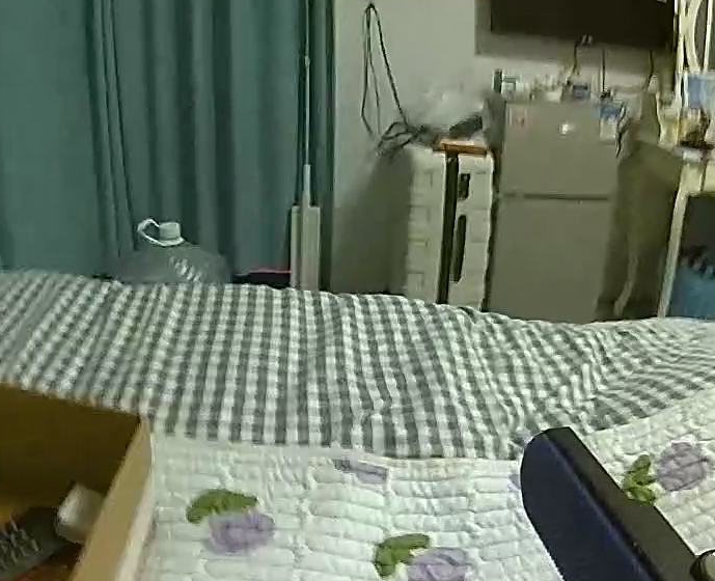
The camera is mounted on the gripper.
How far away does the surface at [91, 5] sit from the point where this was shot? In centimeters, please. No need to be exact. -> 209 cm.
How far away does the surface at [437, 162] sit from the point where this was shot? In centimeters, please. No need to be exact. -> 191 cm.
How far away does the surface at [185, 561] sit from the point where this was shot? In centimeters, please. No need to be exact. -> 41 cm.
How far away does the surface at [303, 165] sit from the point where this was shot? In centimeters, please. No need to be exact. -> 240 cm.
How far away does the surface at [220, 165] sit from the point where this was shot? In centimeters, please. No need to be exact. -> 239 cm.
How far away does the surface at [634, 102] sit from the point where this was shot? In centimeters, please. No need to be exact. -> 217 cm.
